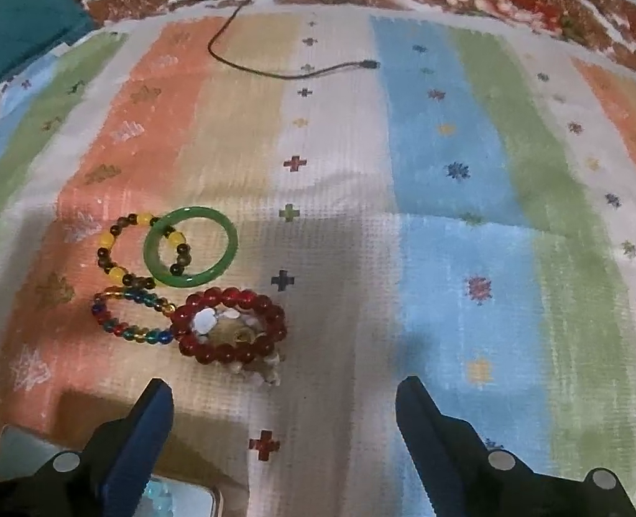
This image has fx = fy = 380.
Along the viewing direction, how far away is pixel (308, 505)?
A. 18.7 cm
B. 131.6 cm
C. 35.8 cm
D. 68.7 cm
A

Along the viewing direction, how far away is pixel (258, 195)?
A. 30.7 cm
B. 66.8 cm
A

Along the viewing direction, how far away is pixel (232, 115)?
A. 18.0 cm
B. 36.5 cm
B

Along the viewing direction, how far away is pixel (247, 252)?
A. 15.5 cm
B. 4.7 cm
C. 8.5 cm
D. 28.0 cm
D

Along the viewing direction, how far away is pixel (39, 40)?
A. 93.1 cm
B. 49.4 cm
B

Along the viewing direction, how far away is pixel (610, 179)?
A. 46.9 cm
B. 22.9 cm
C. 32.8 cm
C

